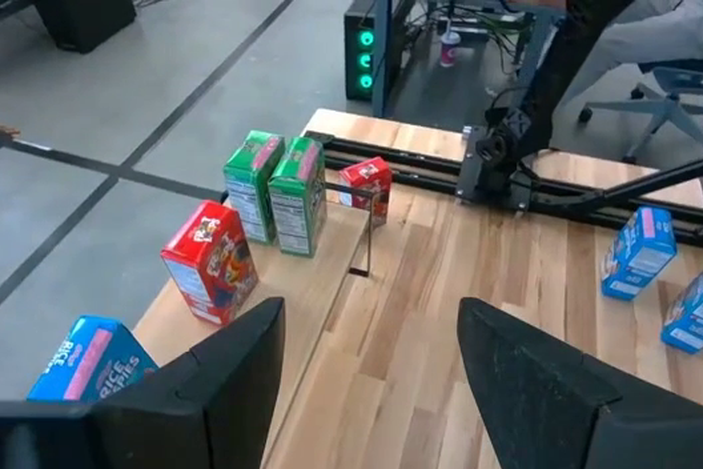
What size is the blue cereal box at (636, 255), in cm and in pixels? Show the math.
True span ≈ 13.9 cm
Endpoints: (606, 294), (669, 215)
Span in the image = √((669 - 606)² + (294 - 215)²) = 101 px
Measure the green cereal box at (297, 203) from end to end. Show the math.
True span ≈ 13.7 cm
Endpoints: (295, 139), (299, 255)
Span in the image = √((299 - 295)² + (255 - 139)²) = 116 px
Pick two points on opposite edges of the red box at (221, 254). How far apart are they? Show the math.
True span ≈ 8.9 cm
Endpoints: (185, 298), (243, 230)
Span in the image = √((243 - 185)² + (298 - 230)²) = 89 px
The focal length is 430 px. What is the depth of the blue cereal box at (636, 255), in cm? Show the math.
Depth = focal length · true span / span in the image = 430 · 13.9 / 101 = 59.2 cm
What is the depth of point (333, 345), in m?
0.614
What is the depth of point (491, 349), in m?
0.087
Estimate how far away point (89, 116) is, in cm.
244.5
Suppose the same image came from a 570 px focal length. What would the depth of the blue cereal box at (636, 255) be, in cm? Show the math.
Depth = focal length · true span / span in the image = 570 · 13.9 / 101 = 78.4 cm
